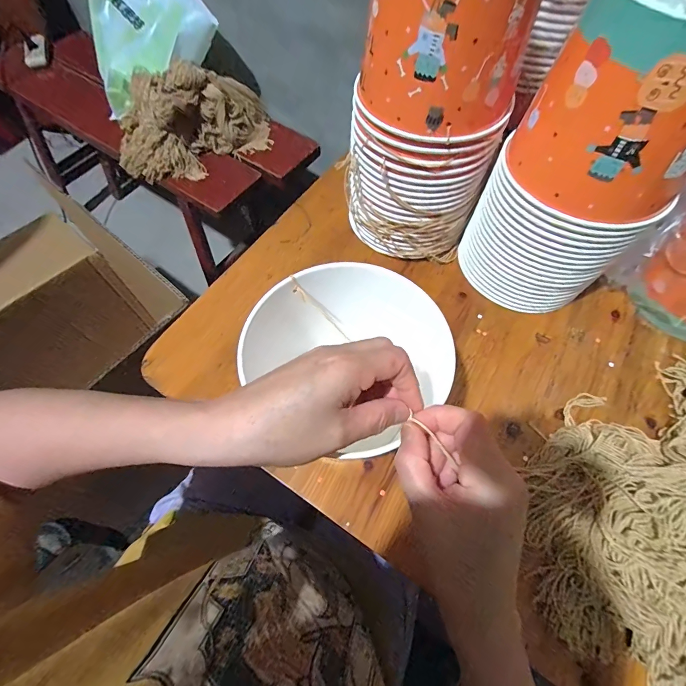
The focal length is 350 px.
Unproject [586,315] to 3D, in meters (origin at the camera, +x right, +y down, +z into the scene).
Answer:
(0.302, -0.035, 0.437)

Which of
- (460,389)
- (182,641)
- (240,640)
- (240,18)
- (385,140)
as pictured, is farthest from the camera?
(240,18)

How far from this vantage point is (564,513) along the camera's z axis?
325mm

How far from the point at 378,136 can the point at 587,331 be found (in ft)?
1.093

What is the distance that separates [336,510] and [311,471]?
1.74 inches

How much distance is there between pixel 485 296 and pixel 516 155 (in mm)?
169

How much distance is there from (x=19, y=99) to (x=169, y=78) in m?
0.658

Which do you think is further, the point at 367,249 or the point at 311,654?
the point at 367,249

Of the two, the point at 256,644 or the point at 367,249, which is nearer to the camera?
the point at 256,644

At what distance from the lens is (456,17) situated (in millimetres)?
256

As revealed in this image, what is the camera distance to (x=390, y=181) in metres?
0.378

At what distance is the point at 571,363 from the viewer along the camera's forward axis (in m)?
0.410

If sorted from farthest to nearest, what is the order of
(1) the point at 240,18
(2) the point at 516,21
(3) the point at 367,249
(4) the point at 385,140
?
1. (1) the point at 240,18
2. (3) the point at 367,249
3. (4) the point at 385,140
4. (2) the point at 516,21

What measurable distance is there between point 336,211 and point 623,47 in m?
0.346

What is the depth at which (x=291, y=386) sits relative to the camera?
0.195 m

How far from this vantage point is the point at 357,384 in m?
0.200

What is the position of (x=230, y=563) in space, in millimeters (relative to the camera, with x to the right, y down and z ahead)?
(-94, 183, 292)

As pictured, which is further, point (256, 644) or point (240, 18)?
point (240, 18)

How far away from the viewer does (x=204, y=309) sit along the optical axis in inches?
17.50

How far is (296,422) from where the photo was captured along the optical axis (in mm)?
189

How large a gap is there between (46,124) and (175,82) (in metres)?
1.017

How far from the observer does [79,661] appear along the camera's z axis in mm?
179

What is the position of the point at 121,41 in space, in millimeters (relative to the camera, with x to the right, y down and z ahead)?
(-507, -689, 803)
